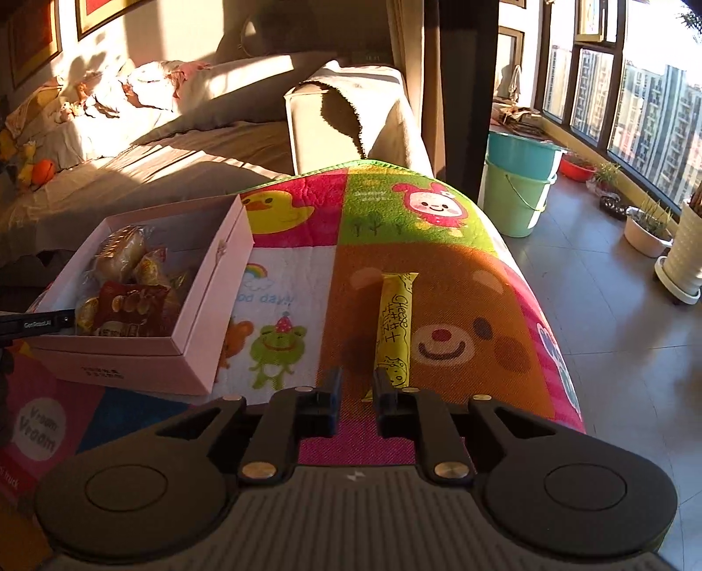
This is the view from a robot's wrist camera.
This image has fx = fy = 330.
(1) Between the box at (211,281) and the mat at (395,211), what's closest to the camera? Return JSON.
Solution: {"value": "box"}
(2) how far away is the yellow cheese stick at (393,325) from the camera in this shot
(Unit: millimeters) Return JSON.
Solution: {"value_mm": 243}
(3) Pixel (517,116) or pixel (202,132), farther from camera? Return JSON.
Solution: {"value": "pixel (517,116)"}
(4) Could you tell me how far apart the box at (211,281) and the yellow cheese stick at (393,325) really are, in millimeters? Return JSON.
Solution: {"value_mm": 152}
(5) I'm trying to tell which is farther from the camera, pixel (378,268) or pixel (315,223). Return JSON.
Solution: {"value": "pixel (315,223)"}
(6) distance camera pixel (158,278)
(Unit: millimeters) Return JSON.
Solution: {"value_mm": 270}
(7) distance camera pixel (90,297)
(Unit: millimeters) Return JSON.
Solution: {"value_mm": 264}
